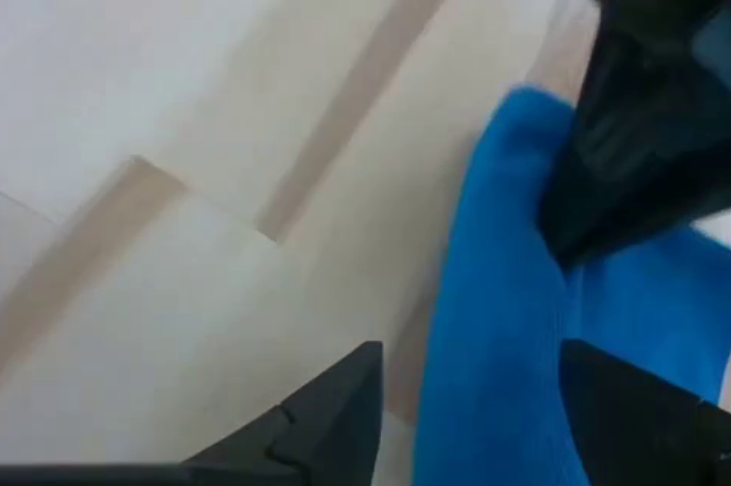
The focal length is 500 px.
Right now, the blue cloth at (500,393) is 0.044 meters from the gripper tips.
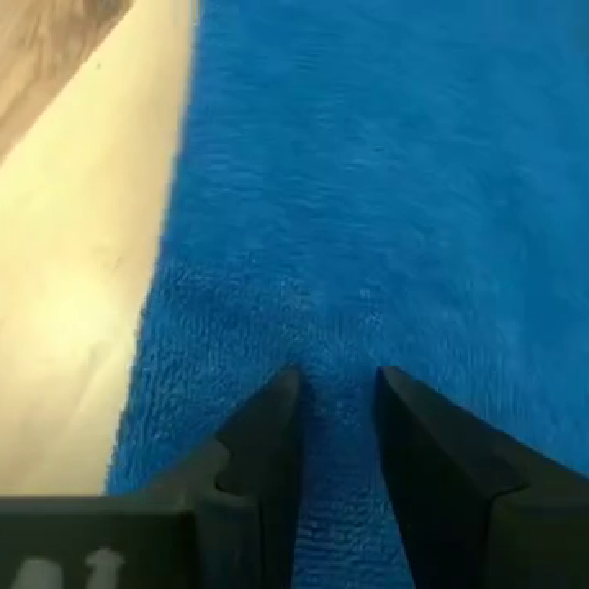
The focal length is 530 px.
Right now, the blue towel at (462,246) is 0.043 meters from the gripper tips.
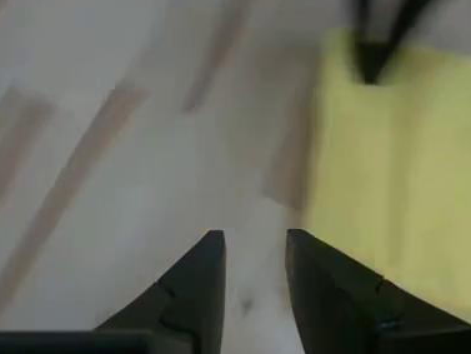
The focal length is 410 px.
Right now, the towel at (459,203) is 0.169 meters from the gripper tips.
